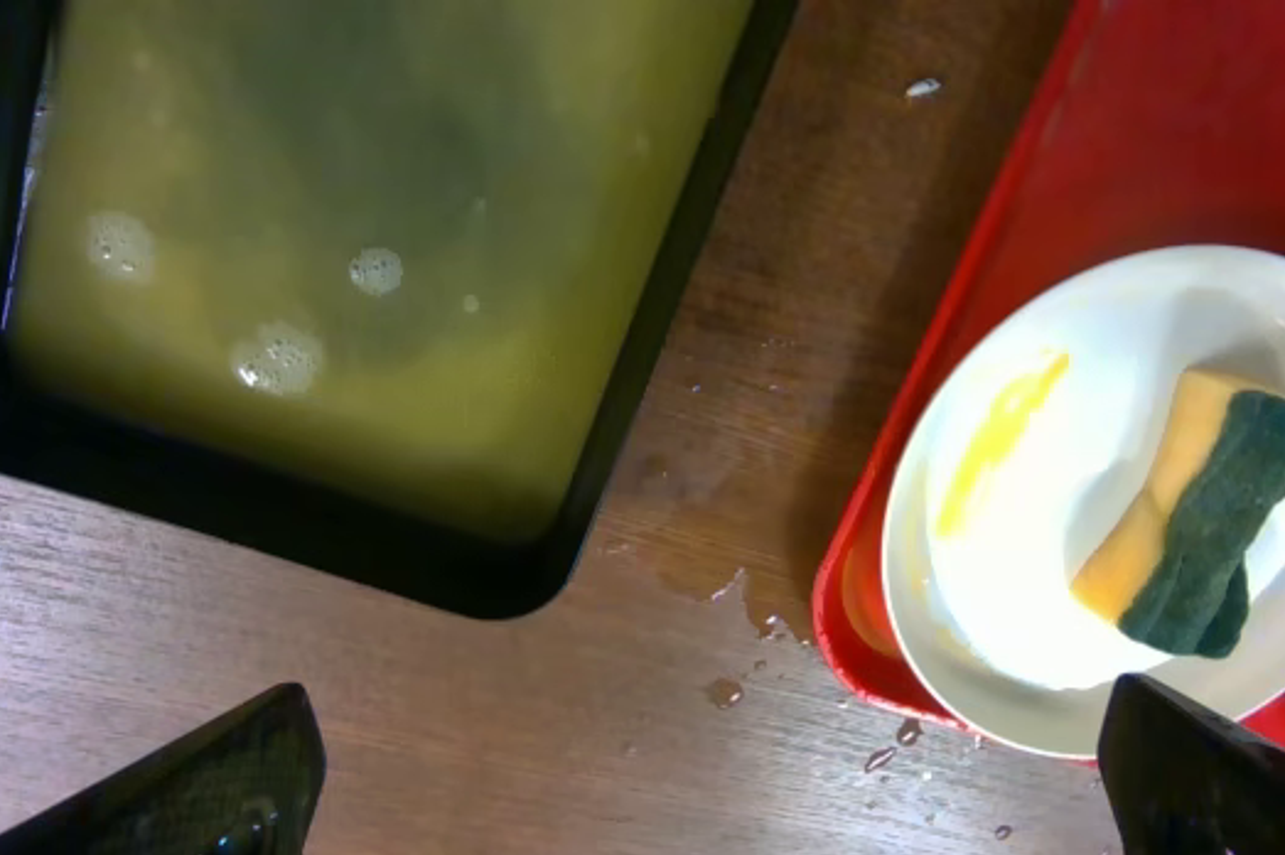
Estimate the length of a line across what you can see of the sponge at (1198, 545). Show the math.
Real size ≈ 8.9 cm
Edge pixels: (1147, 643), (1278, 395)
Size in pixels = sqrt((1278 - 1147)^2 + (643 - 395)^2) = 280 px
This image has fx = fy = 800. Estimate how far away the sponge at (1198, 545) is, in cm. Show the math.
Depth = focal length * real size / size in pixels = 800 * 8.9 / 280 = 25.4 cm
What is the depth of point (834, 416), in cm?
27.0
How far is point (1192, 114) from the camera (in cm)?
24.7
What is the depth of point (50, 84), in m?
0.22
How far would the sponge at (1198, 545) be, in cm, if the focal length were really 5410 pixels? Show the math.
Depth = focal length * real size / size in pixels = 5410 * 8.9 / 280 = 172.0 cm
